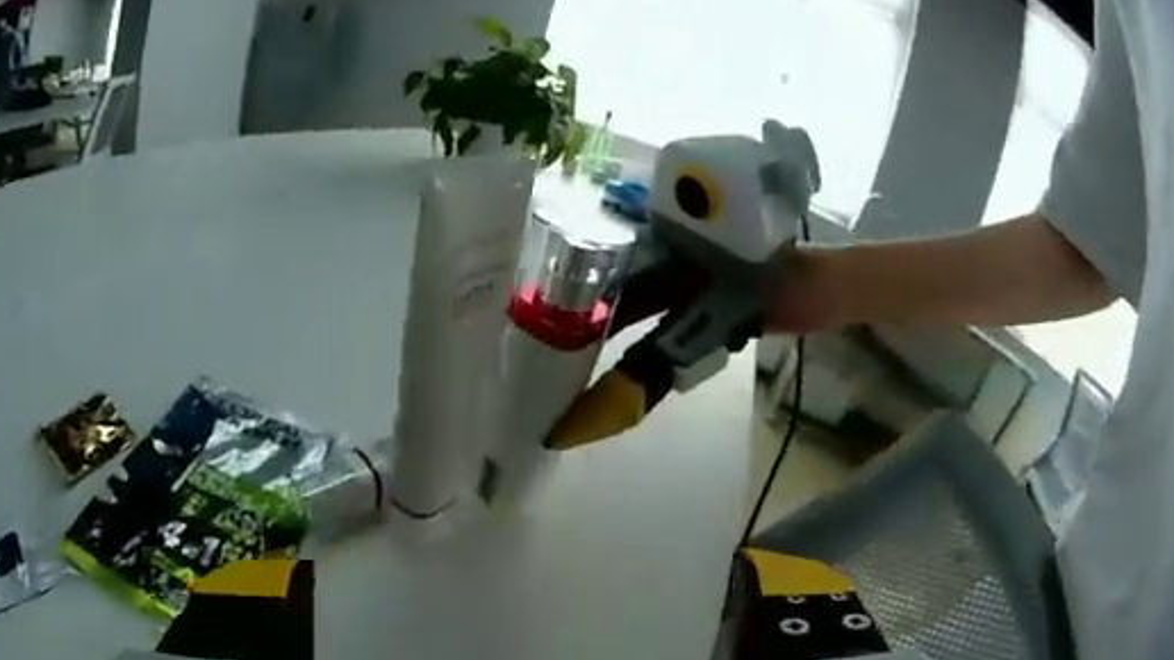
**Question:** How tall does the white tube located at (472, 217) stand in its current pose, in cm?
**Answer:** It's 18.5 cm tall.

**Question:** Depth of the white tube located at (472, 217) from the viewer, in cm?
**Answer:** The white tube located at (472, 217) sits about 14.7 cm away.

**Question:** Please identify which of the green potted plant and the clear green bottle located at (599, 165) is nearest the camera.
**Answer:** The green potted plant, by the look of it.

